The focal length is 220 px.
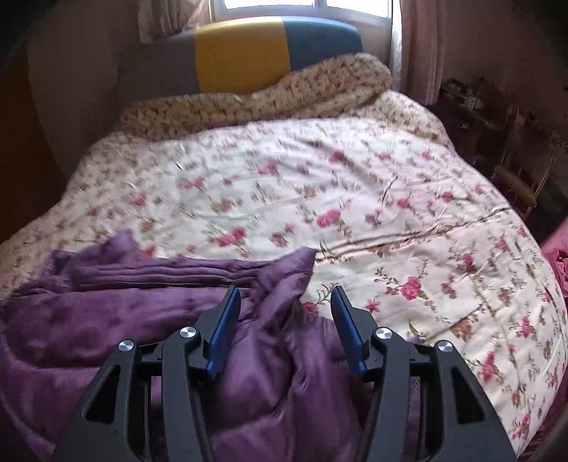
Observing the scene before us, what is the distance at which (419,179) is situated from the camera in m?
0.260

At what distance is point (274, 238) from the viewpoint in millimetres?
203

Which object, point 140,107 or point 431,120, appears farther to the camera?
point 140,107

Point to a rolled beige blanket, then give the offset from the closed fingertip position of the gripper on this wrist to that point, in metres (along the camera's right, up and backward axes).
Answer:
(266, 96), offset (-0.054, 0.536, -0.529)

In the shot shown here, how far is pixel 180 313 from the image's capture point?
0.119 meters

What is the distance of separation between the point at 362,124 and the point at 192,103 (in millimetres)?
587

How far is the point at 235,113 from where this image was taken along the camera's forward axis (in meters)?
0.689

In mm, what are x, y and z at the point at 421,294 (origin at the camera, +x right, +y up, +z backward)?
(116, -46, -152)

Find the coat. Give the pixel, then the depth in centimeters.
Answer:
[107,320], 10.7 centimeters

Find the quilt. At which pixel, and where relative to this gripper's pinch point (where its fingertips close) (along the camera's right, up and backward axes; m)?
(320, 178), offset (0.045, 0.110, -0.131)

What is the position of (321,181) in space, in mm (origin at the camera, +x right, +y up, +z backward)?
(47, 69, -256)

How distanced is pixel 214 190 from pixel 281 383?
22.3 centimetres

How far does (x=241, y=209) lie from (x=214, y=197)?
43mm

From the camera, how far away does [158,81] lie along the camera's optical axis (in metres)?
0.594

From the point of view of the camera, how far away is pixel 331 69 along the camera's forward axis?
0.681 meters

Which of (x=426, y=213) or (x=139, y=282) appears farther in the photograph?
(x=426, y=213)

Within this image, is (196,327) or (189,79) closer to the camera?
(196,327)

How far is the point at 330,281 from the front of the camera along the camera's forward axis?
0.167m

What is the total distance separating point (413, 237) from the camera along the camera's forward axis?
7.68 inches

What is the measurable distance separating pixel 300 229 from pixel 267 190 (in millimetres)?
70
